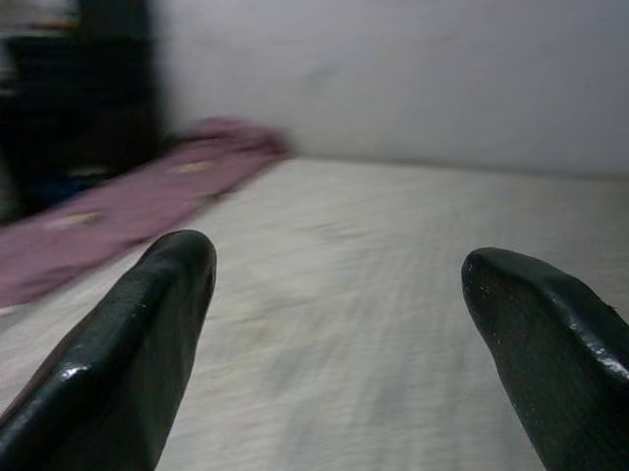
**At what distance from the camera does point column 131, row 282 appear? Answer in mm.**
I'd say 72 millimeters.

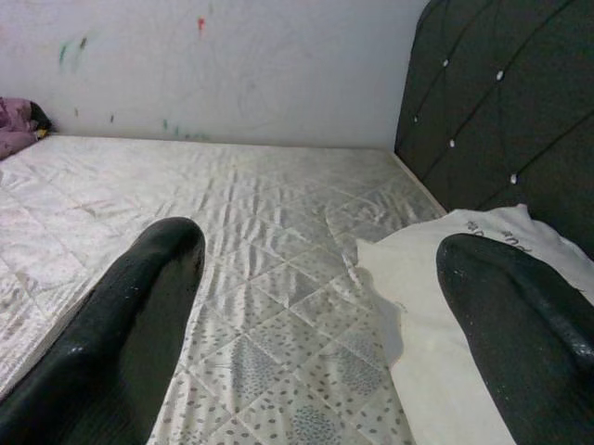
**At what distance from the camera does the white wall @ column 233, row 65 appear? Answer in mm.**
I'd say 1240 millimeters.

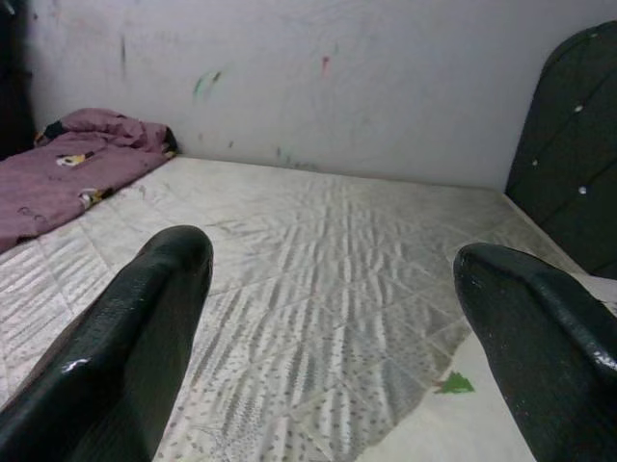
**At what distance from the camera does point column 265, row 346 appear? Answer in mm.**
I'd say 625 millimeters.

